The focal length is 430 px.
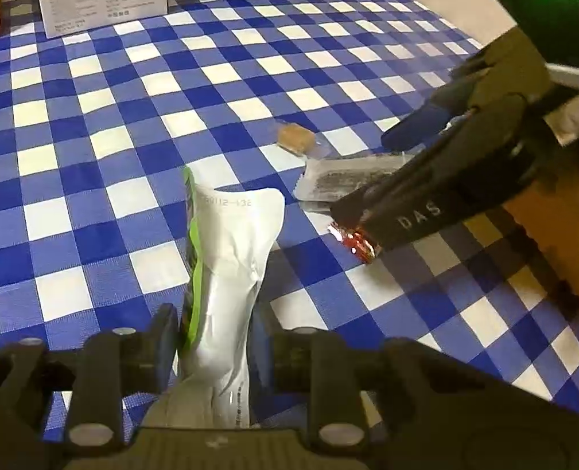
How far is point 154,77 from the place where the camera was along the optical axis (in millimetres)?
333

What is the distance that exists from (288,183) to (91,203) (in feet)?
0.426

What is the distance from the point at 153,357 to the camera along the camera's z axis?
95 mm

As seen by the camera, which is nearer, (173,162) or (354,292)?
(354,292)

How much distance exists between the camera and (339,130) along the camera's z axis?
0.334 metres

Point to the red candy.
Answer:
(357,242)

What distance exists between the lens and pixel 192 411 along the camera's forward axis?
12.8 centimetres

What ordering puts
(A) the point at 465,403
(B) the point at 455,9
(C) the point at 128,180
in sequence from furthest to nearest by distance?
1. (B) the point at 455,9
2. (C) the point at 128,180
3. (A) the point at 465,403

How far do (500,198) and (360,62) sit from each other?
30.8cm

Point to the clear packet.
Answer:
(343, 181)

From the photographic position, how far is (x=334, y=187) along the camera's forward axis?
0.257m

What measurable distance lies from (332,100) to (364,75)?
6.5 centimetres

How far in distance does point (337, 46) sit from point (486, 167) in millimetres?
329

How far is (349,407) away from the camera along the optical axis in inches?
2.83

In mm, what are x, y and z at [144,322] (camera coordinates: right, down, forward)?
(-73, 46, 207)

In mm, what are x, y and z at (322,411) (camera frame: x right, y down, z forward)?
(7, 31, 71)

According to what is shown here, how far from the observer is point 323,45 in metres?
0.420

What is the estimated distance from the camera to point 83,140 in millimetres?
274

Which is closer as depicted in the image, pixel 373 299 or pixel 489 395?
pixel 489 395
